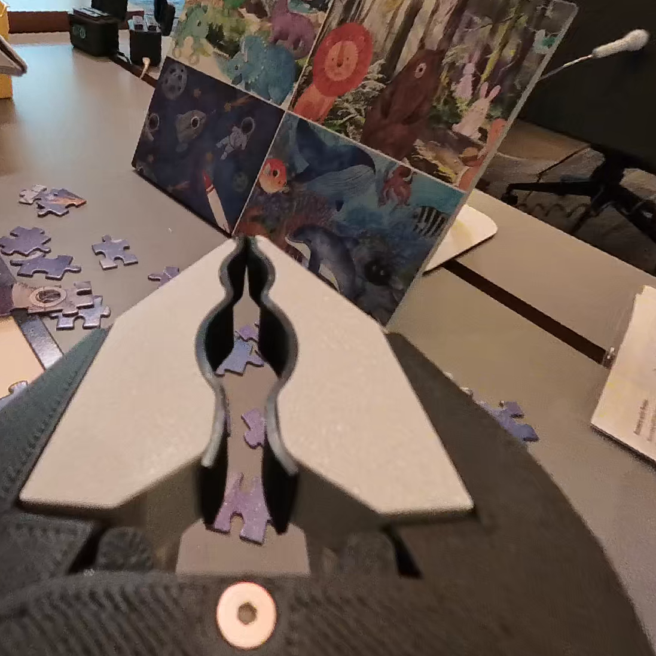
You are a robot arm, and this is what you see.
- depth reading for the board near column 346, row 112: 34 centimeters.
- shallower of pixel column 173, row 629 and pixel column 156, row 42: Pixel column 173, row 629.
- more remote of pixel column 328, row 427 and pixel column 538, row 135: Pixel column 538, row 135.
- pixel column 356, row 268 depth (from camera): 35 centimeters.
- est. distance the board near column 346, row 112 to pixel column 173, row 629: 34 centimeters.
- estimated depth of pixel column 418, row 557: 6 centimeters.
